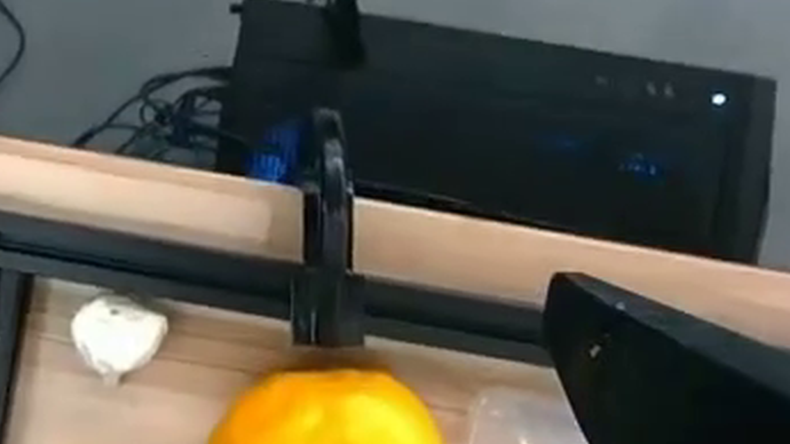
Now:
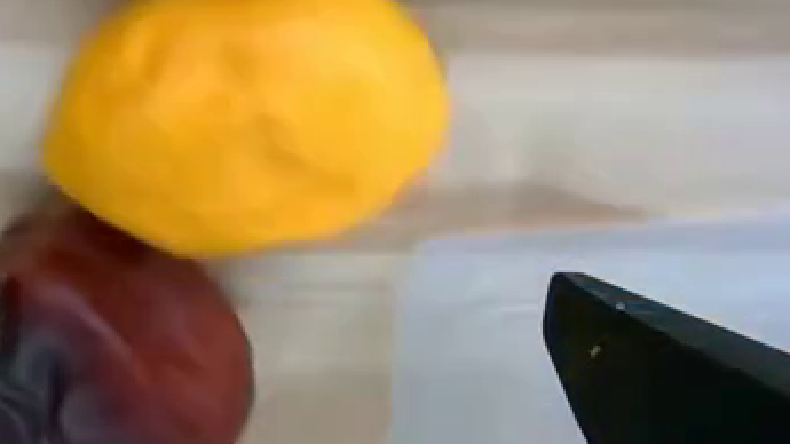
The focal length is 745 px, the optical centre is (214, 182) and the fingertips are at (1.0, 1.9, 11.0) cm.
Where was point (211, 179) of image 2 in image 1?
out of view
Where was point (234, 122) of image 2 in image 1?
out of view
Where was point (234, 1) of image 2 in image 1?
[331, 381]
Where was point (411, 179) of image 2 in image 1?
out of view
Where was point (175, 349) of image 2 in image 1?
out of view
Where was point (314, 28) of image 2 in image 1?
[374, 402]
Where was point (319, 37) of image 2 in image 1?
[376, 407]
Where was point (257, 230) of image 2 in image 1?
out of view
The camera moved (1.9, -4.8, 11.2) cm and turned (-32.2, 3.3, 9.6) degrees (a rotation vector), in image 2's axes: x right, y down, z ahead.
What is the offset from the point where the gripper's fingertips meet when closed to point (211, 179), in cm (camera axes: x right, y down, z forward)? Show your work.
Match in image 1: out of view, so can't triangulate
Depth ~ 12.6 cm
Right of the camera = (x - centre x) * depth / focal length = (211 - 214) * 12.6 / 745 = -0.1 cm
Down from the camera = (y - centre y) * depth / focal length = (179 - 182) * 12.6 / 745 = -0.1 cm
From the fingertips = (right, down, depth) - fingertips = (-0.1, -0.1, 12.6) - (1.0, 1.9, 11.0) = (-1.1, -2.0, 1.6) cm
Between the fingers? no
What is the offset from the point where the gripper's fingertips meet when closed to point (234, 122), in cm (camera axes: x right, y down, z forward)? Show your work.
Match in image 1: out of view, so can't triangulate
Depth ~ 12.1 cm
Right of the camera = (x - centre x) * depth / focal length = (234 - 214) * 12.1 / 745 = 0.3 cm
Down from the camera = (y - centre y) * depth / focal length = (122 - 182) * 12.1 / 745 = -1.0 cm
From the fingertips = (right, down, depth) - fingertips = (0.3, -1.0, 12.1) - (1.0, 1.9, 11.0) = (-0.7, -2.9, 1.1) cm
Between the fingers? no
